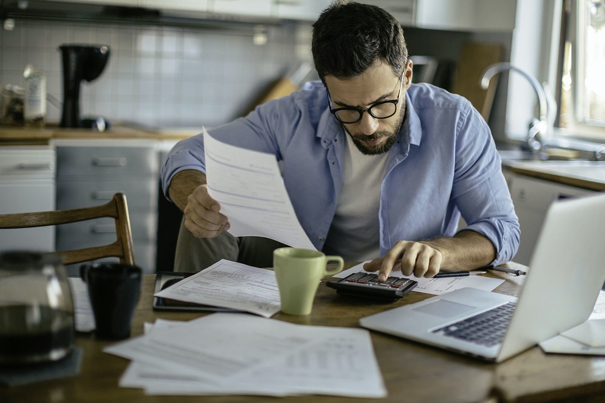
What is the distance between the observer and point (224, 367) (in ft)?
2.47

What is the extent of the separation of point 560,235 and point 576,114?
305cm

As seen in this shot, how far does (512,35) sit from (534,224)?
55.9 inches

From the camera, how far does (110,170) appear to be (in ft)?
10.0

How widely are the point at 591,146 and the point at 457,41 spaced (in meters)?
1.19

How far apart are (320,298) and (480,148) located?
761 mm

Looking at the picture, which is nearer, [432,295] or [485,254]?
[432,295]

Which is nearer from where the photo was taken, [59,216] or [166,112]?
[59,216]

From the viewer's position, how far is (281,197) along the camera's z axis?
1104mm

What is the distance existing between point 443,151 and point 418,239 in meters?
0.24

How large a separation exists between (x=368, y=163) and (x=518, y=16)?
7.61ft

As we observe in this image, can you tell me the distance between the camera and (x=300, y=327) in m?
0.91

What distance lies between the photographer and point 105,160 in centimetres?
304

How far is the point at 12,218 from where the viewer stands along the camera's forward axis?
51.7 inches

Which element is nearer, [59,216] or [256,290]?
[256,290]

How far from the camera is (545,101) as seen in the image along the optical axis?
323cm

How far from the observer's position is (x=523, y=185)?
2.75 metres

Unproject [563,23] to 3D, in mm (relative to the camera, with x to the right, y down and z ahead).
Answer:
(1529, -1044, 3597)

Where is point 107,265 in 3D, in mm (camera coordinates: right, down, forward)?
(-274, 90, 864)

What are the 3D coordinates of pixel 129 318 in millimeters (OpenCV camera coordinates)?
(-237, 161, 844)

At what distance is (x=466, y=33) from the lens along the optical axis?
4.04m

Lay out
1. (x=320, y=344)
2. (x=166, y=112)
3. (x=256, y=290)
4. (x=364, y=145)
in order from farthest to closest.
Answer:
1. (x=166, y=112)
2. (x=364, y=145)
3. (x=256, y=290)
4. (x=320, y=344)

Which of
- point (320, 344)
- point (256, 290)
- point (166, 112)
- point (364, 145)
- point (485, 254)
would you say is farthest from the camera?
point (166, 112)
